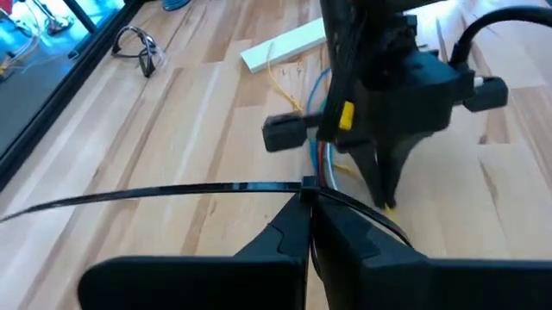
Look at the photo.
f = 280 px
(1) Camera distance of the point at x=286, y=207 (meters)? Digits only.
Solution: 0.087
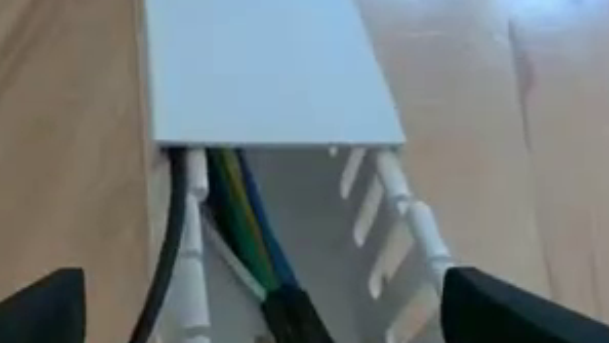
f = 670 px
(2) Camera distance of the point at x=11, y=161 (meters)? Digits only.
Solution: 0.173
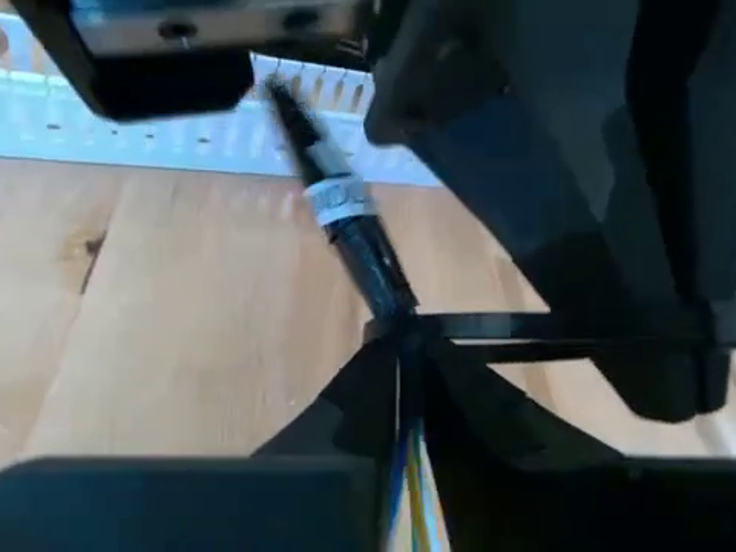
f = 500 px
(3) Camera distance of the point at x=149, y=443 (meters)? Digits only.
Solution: 0.184
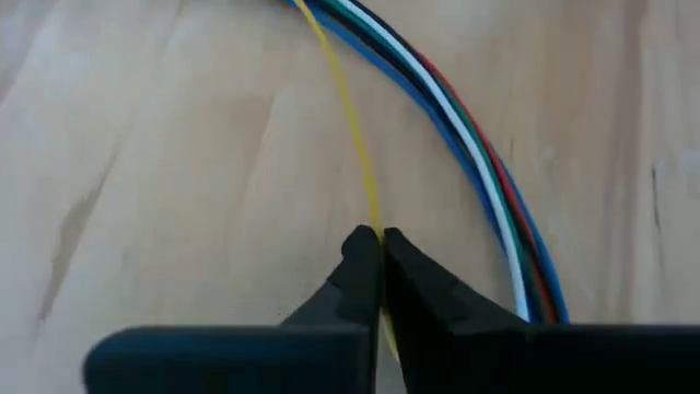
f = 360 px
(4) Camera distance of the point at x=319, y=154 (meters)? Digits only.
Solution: 0.124
